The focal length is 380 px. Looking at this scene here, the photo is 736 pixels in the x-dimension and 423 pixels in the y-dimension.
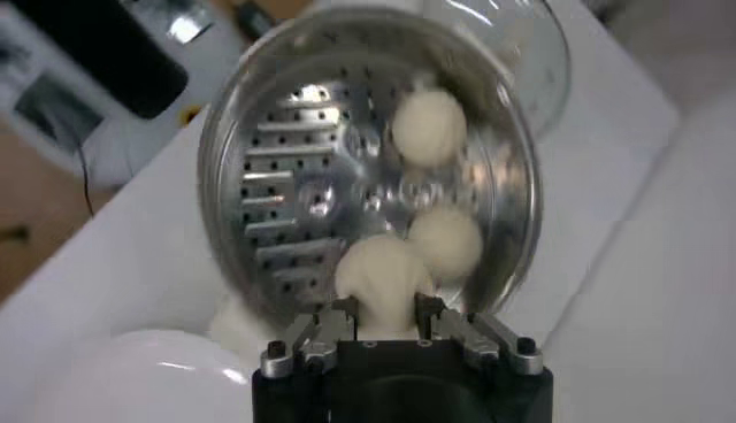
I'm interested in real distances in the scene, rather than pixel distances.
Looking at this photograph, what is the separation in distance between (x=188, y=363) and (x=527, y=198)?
1.380 ft

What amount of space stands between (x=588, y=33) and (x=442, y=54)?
1.522ft

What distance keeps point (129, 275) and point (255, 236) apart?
0.715ft

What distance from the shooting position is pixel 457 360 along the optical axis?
15.1 cm

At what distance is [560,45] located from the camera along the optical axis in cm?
63.0

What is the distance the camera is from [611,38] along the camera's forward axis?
666 millimetres

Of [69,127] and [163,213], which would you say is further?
[69,127]

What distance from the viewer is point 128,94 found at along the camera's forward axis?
889 millimetres

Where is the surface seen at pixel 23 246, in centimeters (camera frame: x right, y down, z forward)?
(-95.8, 7.7, 103.4)

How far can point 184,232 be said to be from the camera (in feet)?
1.55

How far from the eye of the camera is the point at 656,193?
62.6cm

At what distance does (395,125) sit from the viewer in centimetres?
36.1

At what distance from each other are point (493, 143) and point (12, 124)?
1089mm

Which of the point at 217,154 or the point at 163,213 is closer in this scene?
the point at 217,154

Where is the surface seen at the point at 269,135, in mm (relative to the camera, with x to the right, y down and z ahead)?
(-95, -78, 356)

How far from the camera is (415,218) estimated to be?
1.233 ft

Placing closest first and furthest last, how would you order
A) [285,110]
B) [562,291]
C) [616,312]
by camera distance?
[285,110]
[616,312]
[562,291]

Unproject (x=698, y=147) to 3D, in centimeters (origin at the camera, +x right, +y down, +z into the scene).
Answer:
(54.3, -11.7, 62.2)

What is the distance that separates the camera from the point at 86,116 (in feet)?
3.01

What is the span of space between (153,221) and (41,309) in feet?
0.49

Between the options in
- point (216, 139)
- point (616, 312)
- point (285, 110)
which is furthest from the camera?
point (616, 312)

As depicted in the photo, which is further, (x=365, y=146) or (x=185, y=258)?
(x=185, y=258)

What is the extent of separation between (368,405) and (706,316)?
489mm
